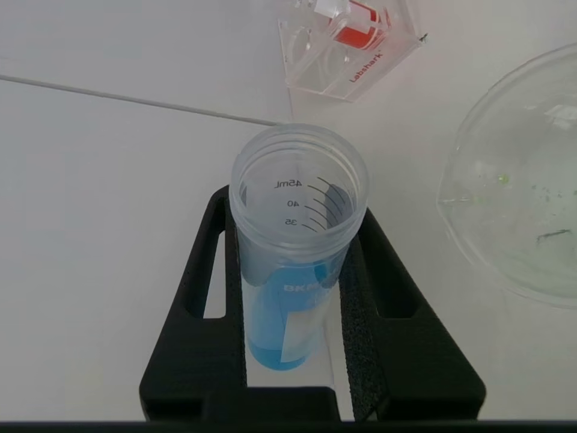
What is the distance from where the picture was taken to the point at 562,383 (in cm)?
23.3

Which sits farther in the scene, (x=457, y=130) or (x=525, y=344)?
(x=457, y=130)

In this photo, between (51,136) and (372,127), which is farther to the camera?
(372,127)

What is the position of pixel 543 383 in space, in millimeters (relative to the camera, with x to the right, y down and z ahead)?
(149, 98, 241)

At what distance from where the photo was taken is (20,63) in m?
0.32

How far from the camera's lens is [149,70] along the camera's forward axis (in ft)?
1.25

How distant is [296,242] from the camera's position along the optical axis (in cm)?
9.2

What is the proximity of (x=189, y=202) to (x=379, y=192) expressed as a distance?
0.18 m

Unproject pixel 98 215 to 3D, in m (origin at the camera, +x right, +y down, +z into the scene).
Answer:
(-0.160, -0.001, 0.314)

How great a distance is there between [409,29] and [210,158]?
20.9 cm

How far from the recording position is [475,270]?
281 mm

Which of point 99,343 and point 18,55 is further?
point 18,55

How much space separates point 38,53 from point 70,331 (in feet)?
0.81

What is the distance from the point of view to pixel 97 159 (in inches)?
12.96

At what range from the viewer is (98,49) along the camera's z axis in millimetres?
358

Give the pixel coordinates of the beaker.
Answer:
[546, 181]

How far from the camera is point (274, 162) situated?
11.6 centimetres

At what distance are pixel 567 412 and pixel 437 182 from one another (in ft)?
0.54
